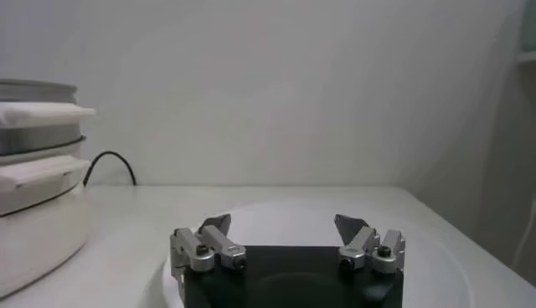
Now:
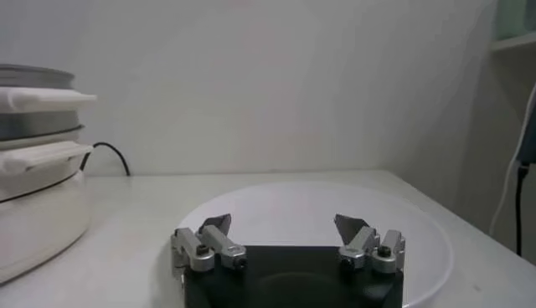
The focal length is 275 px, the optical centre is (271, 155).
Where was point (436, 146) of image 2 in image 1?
[454, 163]
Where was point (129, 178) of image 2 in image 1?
[133, 188]
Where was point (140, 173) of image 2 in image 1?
[145, 183]
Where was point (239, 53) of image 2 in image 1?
[248, 63]
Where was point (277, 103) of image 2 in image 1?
[286, 115]
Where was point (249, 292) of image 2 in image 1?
on the gripper
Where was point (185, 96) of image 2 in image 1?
[192, 106]
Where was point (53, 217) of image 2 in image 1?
[47, 233]
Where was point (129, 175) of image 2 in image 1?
[135, 184]
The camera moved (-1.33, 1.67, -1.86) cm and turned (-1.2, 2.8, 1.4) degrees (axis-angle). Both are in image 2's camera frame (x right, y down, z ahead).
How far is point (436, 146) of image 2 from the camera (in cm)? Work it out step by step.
In image 1: (454, 163)
Lens distortion: small
Without the rotation = (454, 163) rotated by (1.2, -2.8, -1.4) degrees = (435, 153)
Parallax in y = 153 - 146 = 7 px, too small to triangulate
Depth ≈ 65.4 cm
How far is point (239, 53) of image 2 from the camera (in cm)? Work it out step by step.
In image 1: (248, 63)
Lens distortion: small
Without the rotation = (248, 63) rotated by (1.2, -2.8, -1.4) degrees = (232, 57)
Parallax in x = 232 - 239 = -7 px, too small to triangulate
Depth ≈ 60.5 cm
